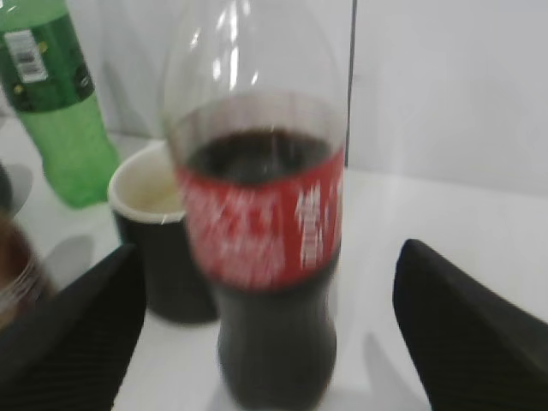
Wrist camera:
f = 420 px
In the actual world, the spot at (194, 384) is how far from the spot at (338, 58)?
25.5cm

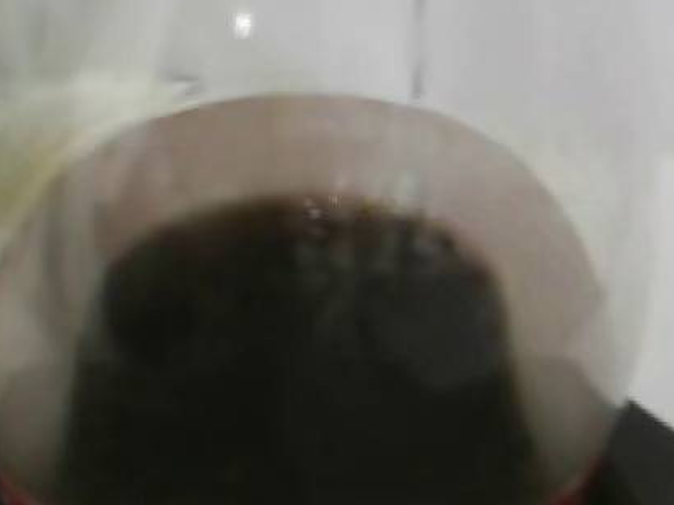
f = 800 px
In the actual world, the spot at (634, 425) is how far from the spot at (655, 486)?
1.1cm

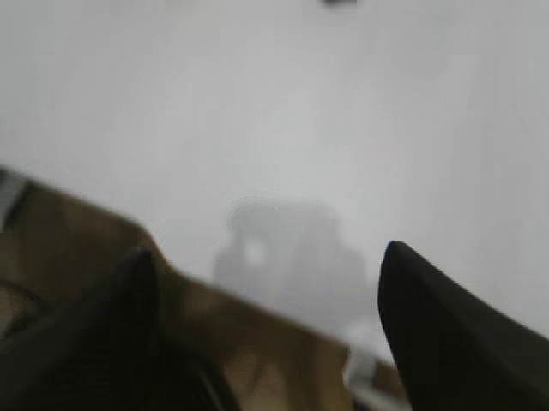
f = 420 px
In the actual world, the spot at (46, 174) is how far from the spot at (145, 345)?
26.5cm

